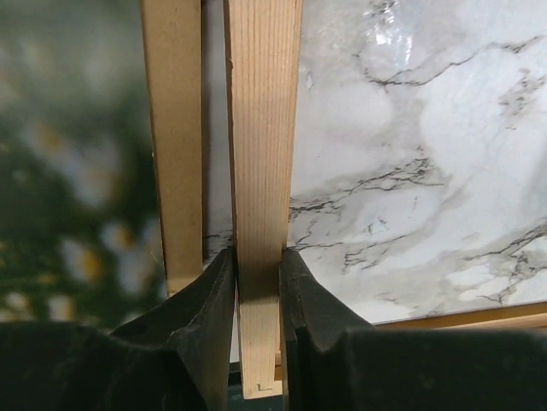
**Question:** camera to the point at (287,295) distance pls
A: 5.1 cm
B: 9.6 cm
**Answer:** B

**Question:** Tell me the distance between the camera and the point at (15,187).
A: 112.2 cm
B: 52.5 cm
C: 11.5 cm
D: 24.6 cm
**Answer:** C

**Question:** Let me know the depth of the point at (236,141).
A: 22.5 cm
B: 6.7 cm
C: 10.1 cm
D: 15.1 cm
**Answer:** C

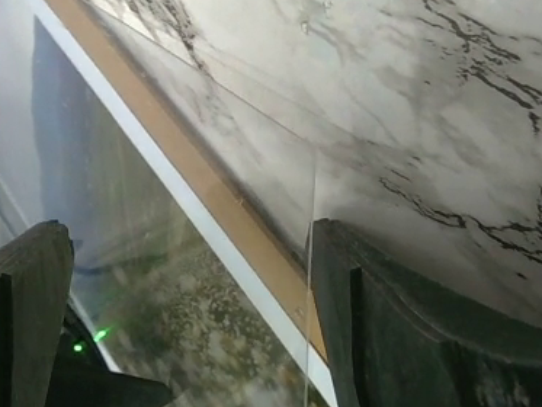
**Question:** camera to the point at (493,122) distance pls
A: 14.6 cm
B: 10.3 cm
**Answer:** B

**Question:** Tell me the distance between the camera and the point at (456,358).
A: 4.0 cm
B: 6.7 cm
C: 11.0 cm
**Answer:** B

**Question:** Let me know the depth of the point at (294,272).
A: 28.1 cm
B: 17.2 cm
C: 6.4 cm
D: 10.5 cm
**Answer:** B

